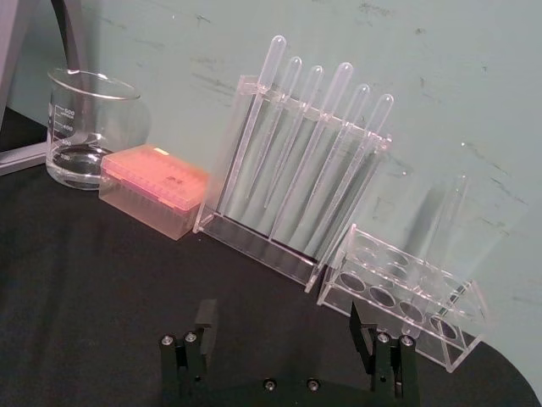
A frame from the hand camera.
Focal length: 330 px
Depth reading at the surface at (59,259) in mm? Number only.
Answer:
295
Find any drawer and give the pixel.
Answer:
Not in the image
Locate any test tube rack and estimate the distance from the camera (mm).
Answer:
(296,178), 405 millimeters
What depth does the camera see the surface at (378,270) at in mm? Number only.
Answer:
388
